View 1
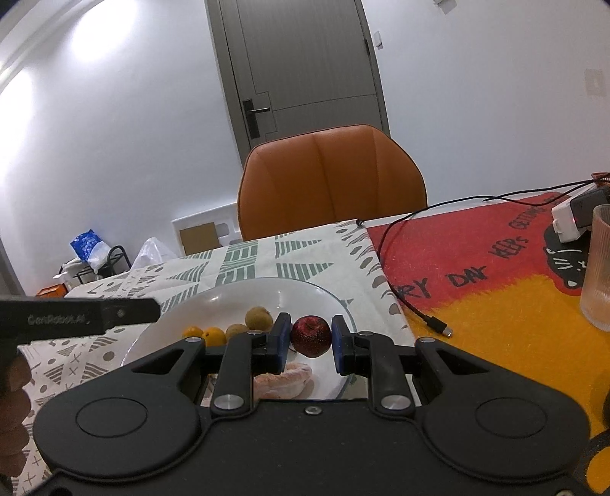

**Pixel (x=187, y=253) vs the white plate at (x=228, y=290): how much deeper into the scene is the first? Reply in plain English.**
Along the viewing axis, pixel (x=187, y=253) lies beyond the white plate at (x=228, y=290) by 55.0 inches.

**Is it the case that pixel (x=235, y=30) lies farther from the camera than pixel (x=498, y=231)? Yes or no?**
Yes.

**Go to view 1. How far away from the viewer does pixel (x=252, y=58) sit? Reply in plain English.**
Seen from the camera, pixel (x=252, y=58) lies at a depth of 52.2 inches.

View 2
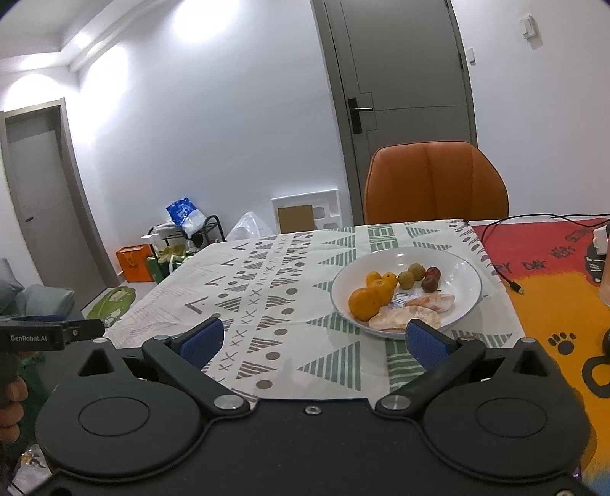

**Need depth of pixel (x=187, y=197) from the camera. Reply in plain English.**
From where the picture was taken, pixel (x=187, y=197) is about 82.0 inches away.

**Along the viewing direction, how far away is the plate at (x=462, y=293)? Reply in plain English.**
The plate at (x=462, y=293) sits 13.6 inches from the camera.

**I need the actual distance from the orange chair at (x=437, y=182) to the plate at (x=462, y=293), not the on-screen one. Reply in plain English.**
The estimated distance from the plate at (x=462, y=293) to the orange chair at (x=437, y=182) is 24.1 inches.

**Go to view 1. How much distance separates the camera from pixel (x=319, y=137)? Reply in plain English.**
The depth of pixel (x=319, y=137) is 29.4 inches.

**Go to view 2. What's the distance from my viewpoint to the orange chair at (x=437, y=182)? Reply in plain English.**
The distance from the camera to the orange chair at (x=437, y=182) comes out to 33.5 inches.

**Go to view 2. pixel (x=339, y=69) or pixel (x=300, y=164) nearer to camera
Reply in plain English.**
Pixel (x=339, y=69) and pixel (x=300, y=164) differ in depth, and the closer of them is pixel (x=339, y=69).

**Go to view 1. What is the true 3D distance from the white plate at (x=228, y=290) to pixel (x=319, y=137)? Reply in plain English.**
Pixel (x=319, y=137) lies at a distance from the white plate at (x=228, y=290) of about 23.2 inches.

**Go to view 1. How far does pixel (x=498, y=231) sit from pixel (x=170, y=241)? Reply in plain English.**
Pixel (x=170, y=241) and pixel (x=498, y=231) are 71.9 inches apart.

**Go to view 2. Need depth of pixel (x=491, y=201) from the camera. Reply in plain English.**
From the lens, pixel (x=491, y=201) is about 30.1 inches away.

